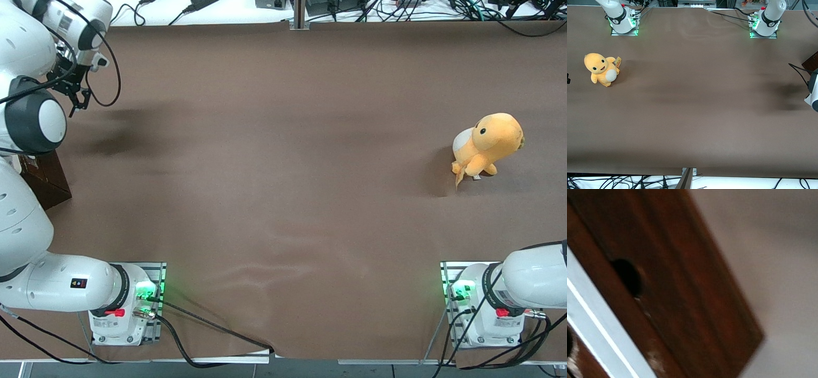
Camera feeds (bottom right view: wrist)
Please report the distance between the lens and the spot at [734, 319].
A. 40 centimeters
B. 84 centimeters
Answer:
A
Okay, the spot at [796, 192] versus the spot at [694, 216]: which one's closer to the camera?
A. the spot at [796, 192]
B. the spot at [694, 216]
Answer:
A
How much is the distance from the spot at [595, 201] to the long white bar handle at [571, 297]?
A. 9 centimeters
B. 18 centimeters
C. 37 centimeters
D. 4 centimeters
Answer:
A
